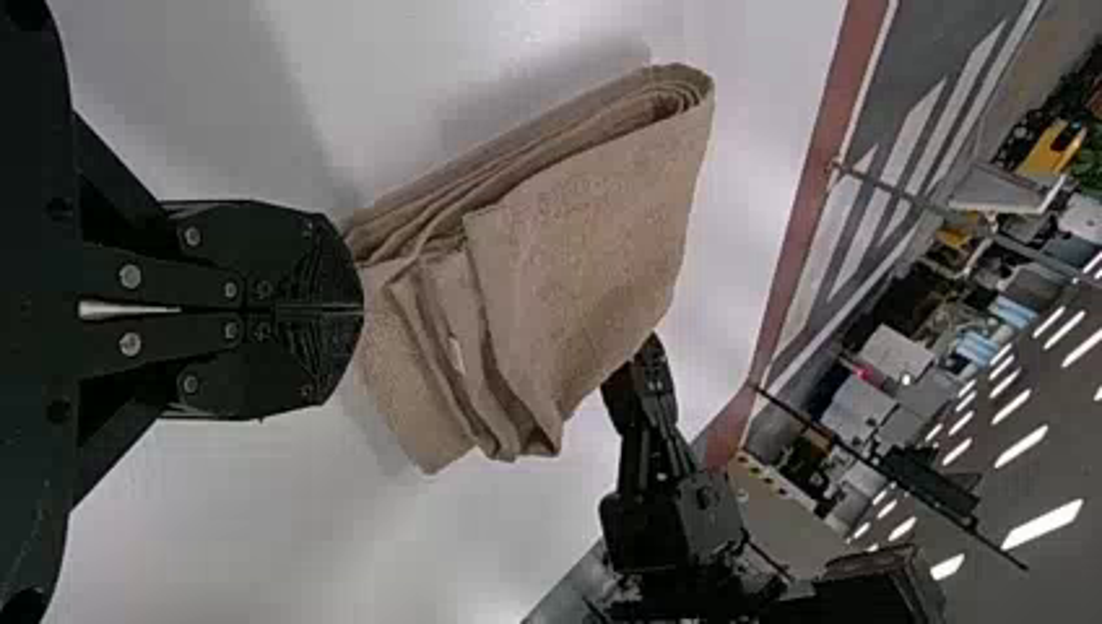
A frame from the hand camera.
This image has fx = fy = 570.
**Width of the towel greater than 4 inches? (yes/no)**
yes

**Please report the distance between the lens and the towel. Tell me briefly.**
The distance from the camera to the towel is 10.0 inches.

